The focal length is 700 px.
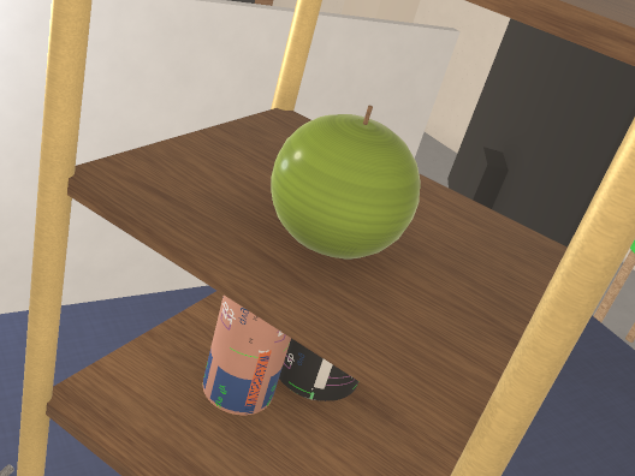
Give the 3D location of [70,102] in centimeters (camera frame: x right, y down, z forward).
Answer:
(-12.7, -7.0, 36.5)

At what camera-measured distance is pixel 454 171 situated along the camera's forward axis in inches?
44.24

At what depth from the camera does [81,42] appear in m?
0.351

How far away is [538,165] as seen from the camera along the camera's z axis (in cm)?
69.6

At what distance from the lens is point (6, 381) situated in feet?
2.360

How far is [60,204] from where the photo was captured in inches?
15.59

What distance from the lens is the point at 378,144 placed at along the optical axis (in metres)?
0.354

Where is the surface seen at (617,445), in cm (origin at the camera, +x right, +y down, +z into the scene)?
(37.6, 25.9, 87.8)

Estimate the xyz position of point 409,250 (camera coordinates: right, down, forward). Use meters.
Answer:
(0.055, 0.007, 0.420)

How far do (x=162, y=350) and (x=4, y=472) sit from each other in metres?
0.207

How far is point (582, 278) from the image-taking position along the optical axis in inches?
9.63

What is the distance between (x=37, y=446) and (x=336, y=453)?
8.14 inches

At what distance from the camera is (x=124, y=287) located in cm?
126.0

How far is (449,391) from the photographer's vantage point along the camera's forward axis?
0.319 meters

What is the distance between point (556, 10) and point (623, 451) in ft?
2.579

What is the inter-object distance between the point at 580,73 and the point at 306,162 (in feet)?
1.326
